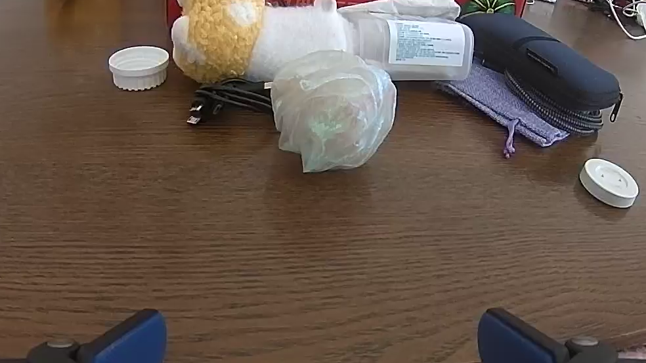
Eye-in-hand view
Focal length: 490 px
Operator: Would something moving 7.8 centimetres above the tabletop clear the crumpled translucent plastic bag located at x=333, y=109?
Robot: yep
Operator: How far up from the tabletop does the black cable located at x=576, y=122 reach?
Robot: about 1.9 centimetres
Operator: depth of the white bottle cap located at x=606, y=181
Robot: about 26.7 centimetres
